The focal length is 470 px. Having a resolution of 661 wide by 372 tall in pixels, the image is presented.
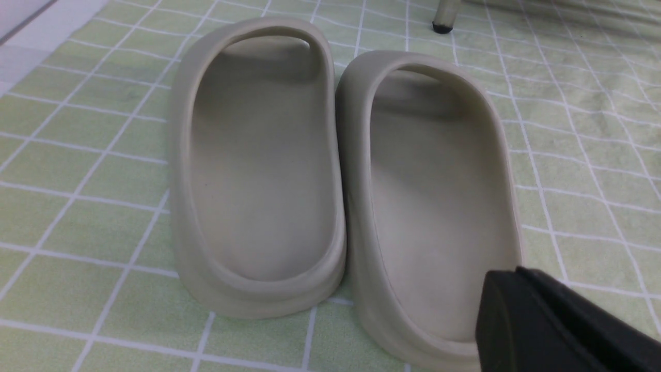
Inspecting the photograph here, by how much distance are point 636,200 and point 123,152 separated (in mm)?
355

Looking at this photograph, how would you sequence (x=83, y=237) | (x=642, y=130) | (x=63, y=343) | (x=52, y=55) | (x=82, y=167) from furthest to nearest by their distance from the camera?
(x=642, y=130)
(x=52, y=55)
(x=82, y=167)
(x=83, y=237)
(x=63, y=343)

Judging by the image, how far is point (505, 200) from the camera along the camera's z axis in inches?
10.75

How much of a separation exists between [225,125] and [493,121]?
0.165 meters

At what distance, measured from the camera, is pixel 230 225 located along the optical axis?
25.2 centimetres

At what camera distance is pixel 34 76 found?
0.339 meters

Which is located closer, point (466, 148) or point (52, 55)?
point (466, 148)

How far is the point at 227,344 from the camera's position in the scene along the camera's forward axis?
21.7 centimetres

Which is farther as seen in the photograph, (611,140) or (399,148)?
(611,140)

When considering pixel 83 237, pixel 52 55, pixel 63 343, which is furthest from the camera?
pixel 52 55

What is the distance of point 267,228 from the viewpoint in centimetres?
25.4

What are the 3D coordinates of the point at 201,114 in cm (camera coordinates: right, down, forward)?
(-8.2, -4.8, 29.2)

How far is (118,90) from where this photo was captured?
0.341 metres

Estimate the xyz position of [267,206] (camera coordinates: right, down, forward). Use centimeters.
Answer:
(-3.7, 0.9, 26.4)

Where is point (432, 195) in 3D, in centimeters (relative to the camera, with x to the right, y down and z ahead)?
(6.0, 0.2, 28.4)

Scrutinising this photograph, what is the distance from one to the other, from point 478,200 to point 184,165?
0.169m

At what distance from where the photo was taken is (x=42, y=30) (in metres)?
0.383

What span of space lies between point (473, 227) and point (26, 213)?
9.80 inches

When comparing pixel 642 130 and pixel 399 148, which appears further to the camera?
pixel 642 130

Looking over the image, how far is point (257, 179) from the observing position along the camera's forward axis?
27.7 centimetres

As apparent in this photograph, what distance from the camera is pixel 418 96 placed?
12.33 inches

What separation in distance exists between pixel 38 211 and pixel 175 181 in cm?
8.8

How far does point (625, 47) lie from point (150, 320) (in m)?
0.569
